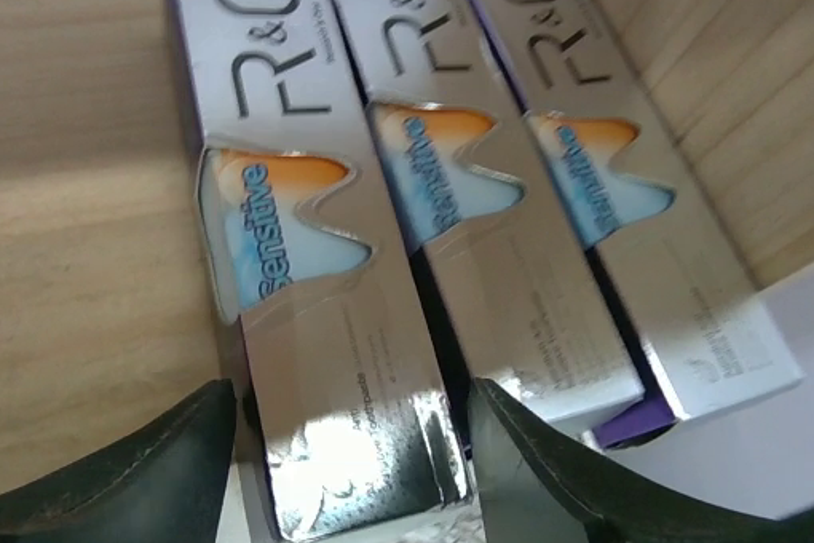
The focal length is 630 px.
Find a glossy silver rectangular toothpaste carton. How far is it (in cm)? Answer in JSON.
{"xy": [350, 447], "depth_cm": 14.2}
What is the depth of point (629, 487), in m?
0.081
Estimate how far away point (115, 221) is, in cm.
19.5
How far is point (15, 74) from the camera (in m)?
0.207
